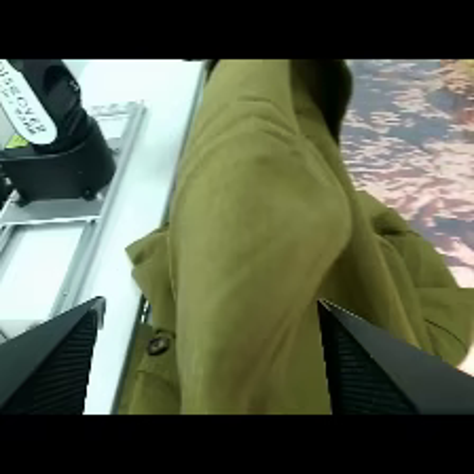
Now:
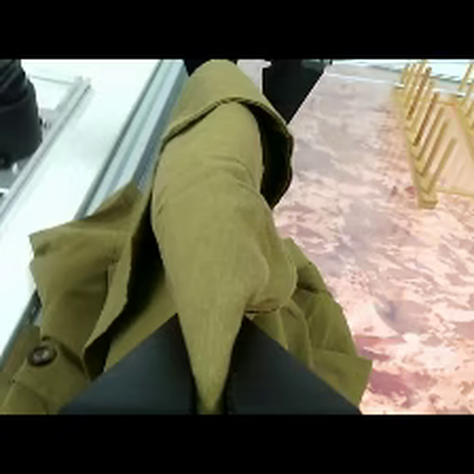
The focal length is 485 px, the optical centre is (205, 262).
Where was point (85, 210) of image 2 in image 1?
[167, 216]
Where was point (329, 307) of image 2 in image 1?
[418, 246]
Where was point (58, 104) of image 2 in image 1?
[122, 132]
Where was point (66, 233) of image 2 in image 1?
[155, 239]
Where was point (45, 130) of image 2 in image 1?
[117, 156]
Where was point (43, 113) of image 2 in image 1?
[111, 142]
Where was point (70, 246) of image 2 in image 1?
[161, 249]
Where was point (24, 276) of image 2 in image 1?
[129, 284]
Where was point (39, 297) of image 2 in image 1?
[145, 298]
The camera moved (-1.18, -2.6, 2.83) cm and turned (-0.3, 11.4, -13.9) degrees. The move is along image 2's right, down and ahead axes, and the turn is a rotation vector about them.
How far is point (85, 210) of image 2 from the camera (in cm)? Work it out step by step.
Match in image 1: (167, 216)
Lens distortion: small
Without the rotation = (167, 216) rotated by (0.3, -11.4, 13.9) degrees = (81, 192)
Parallax in y = 192 - 210 = -18 px
Pixels from centre = 192 - 262 = -70 px
Depth = (focal length * move down - pixels from centre * move ahead) / parallax = (485 * (-2.6) - (-70) * 2.83) / (-18) = (-1261 - (-198.1)) / (-18) = -1062.9 / (-18) = 59.1 cm
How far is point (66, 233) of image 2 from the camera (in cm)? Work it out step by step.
Match in image 1: (155, 239)
Lens distortion: small
Without the rotation = (155, 239) rotated by (0.3, -11.4, 13.9) degrees = (63, 212)
Parallax in y = 212 - 233 = -21 px
Pixels from centre = 212 - 262 = -50 px
Depth = (focal length * move down - pixels from centre * move ahead) / parallax = (485 * (-2.6) - (-50) * 2.83) / (-21) = (-1261 - (-141.5)) / (-21) = -1119.5 / (-21) = 53.3 cm
